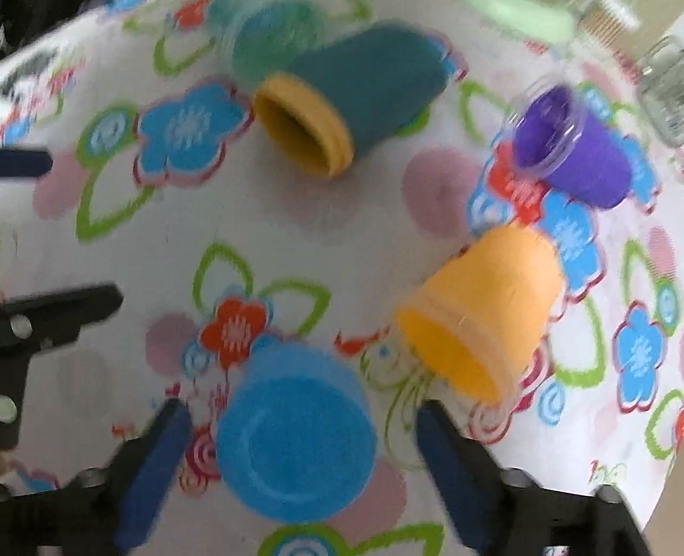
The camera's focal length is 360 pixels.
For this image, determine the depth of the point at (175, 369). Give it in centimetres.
17.9

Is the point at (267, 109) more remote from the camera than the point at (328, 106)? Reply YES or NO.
YES

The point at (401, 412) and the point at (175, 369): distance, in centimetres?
12.7

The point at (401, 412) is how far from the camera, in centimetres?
18.4

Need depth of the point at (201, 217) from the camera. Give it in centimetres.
19.9

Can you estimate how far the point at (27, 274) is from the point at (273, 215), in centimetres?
18.4

